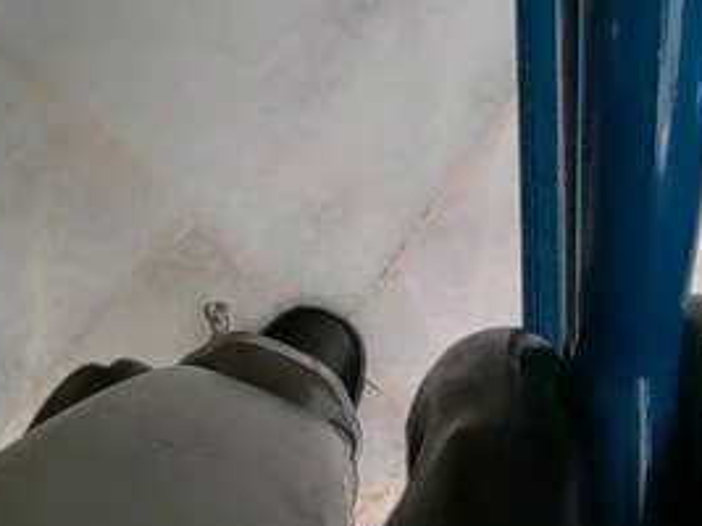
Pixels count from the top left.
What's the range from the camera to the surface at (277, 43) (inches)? 24.7
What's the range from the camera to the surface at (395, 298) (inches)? 24.5
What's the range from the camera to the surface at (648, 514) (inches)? 2.7
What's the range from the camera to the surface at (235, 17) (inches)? 24.8
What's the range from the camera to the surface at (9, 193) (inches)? 24.9
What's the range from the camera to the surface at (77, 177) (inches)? 24.8
